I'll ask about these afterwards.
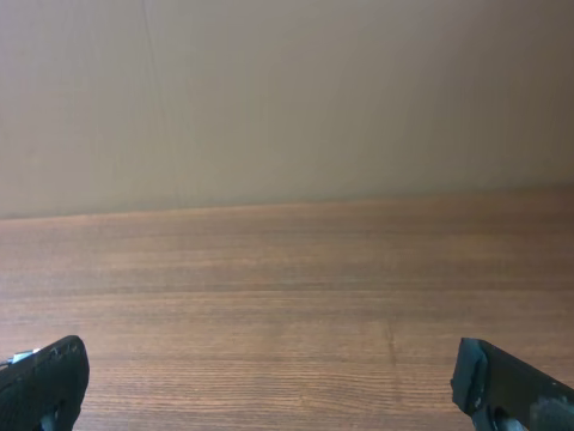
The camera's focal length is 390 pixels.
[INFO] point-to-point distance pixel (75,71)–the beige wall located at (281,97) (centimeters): 31.1
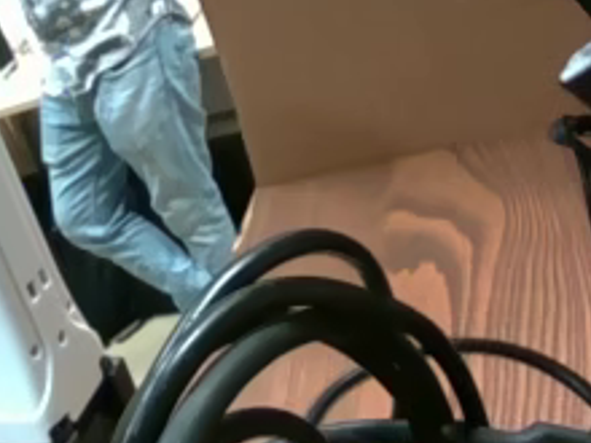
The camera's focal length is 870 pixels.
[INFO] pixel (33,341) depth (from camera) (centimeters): 35.7
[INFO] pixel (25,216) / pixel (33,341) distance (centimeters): 5.4
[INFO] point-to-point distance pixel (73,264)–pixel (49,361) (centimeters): 182.2
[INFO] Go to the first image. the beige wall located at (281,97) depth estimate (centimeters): 57.6
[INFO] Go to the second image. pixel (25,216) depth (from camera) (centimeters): 35.6
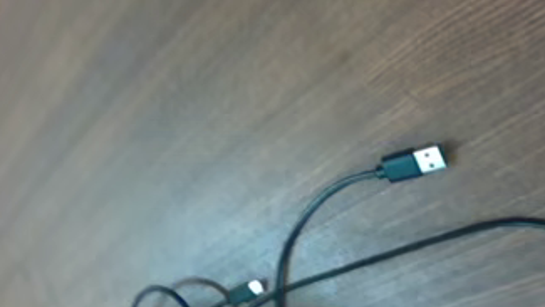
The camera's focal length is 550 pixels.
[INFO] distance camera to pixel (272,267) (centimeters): 32.5
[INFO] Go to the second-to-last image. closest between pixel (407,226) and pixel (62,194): pixel (407,226)
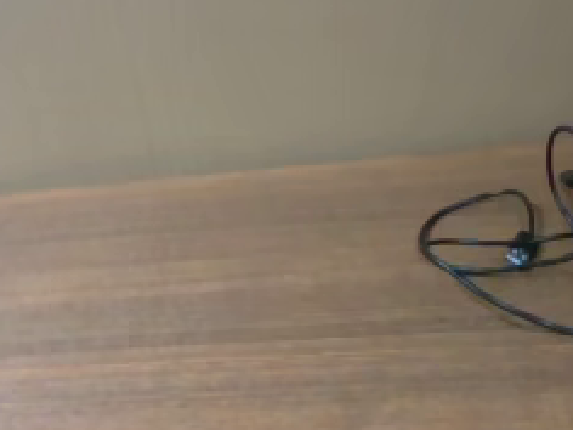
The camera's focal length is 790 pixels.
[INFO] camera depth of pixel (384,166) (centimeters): 61.6
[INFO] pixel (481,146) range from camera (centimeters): 61.5
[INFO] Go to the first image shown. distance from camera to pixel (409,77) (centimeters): 55.8
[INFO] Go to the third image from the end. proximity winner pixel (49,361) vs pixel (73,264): pixel (49,361)
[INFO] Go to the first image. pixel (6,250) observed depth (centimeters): 56.2
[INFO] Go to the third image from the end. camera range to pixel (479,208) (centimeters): 77.6
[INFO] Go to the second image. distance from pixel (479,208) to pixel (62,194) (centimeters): 127.5
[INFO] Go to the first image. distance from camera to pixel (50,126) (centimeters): 60.9
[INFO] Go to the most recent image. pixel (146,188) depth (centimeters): 65.6
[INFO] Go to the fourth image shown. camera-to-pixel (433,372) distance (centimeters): 39.0
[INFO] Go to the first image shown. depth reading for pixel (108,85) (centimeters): 57.7
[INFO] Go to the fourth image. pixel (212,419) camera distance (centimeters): 39.3
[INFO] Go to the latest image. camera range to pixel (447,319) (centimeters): 42.6
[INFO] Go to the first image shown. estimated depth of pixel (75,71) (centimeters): 56.9
